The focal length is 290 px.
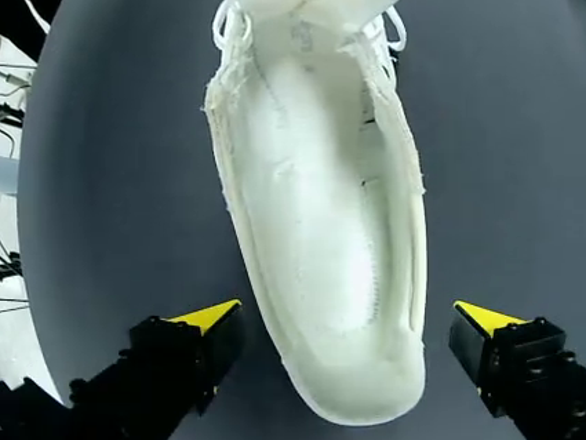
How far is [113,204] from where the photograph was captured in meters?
0.208

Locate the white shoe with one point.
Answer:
(321, 178)

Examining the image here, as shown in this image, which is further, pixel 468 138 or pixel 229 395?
pixel 229 395

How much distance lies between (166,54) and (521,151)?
0.305 m

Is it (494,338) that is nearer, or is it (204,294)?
(494,338)

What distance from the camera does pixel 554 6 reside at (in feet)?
0.503

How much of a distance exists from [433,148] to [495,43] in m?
0.126

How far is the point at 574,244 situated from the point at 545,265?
4.4 cm

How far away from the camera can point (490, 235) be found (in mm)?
179

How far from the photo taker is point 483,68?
0.172 meters

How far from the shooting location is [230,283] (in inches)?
7.86

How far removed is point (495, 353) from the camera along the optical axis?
0.201ft

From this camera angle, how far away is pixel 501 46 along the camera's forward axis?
0.169 m

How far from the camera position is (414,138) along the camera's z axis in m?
0.182

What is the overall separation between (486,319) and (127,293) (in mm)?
245

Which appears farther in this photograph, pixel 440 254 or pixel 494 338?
pixel 440 254

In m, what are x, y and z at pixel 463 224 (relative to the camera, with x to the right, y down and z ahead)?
(0.121, 0.004, 0.181)

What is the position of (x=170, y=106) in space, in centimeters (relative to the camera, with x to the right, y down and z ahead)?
(-9.9, -8.4, 20.0)
